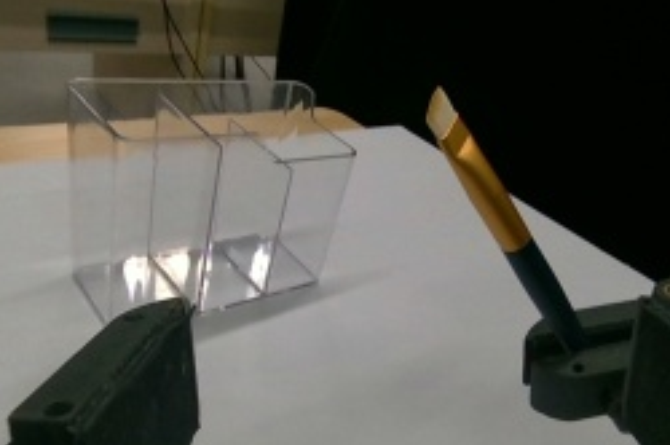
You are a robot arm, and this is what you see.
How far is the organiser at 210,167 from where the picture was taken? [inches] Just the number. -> 9.8
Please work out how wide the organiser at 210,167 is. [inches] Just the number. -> 5.2
